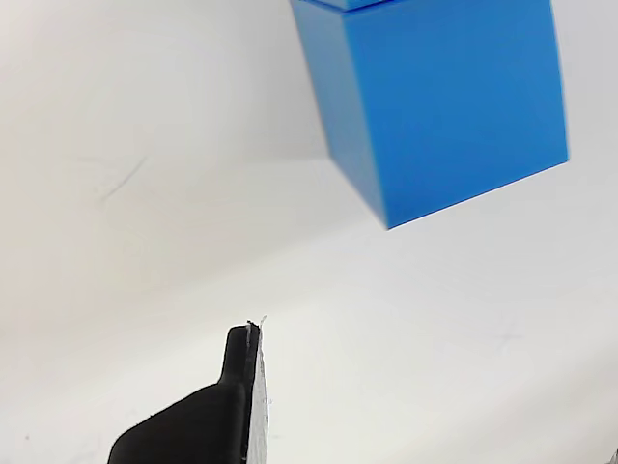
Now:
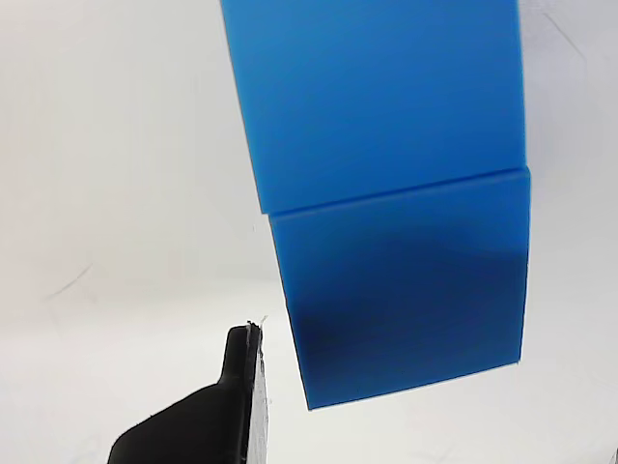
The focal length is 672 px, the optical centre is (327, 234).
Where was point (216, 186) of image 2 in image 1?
[259, 74]
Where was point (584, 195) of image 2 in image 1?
[587, 58]
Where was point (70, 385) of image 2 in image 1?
[122, 326]
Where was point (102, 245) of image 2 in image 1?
[151, 152]
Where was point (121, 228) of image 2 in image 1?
[169, 132]
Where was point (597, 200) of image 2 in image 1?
[599, 62]
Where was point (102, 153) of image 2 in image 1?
[147, 56]
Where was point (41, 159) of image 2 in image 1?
[84, 71]
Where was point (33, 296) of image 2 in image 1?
[79, 224]
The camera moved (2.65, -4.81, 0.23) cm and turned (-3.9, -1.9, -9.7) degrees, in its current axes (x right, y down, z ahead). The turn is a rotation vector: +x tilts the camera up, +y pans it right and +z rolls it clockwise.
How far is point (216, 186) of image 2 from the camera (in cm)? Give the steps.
In image 1: (259, 74)
Lens distortion: small
With the camera's turn undone = (259, 74) rotated by (3.9, 1.9, 9.7) degrees = (313, 18)
Disparity in y = 18 - 186 = -168 px
Pixels from centre = 18 - 234 = -216 px
Depth = (focal length * move down - pixels from centre * move ahead) / disparity = (672 * (-4.81) - (-216) * 0.23) / (-168) = (-3232.32 - (-49.68)) / (-168) = -3182.64 / (-168) = 18.9 cm
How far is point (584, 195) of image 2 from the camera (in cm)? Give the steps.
In image 1: (587, 58)
Lens distortion: too large to triangulate
Depth by eye ≈ 20.5 cm
